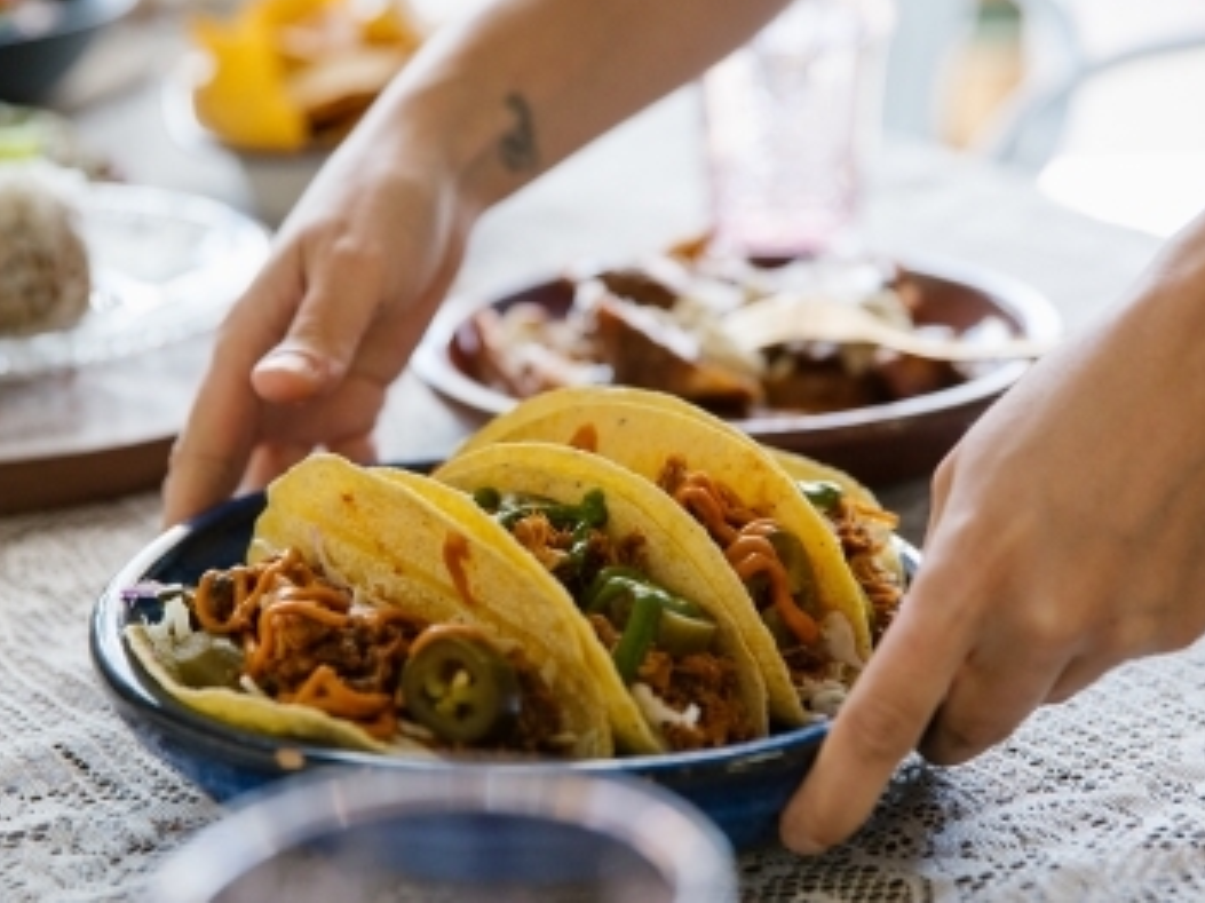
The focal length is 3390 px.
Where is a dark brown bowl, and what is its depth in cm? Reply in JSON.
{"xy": [805, 434], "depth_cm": 107.6}
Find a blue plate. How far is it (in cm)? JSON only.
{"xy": [262, 757], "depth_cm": 82.1}
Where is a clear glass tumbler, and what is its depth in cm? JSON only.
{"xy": [798, 118], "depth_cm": 145.5}
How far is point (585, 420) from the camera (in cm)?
95.1
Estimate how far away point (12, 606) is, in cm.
106.5
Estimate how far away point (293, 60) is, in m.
1.56
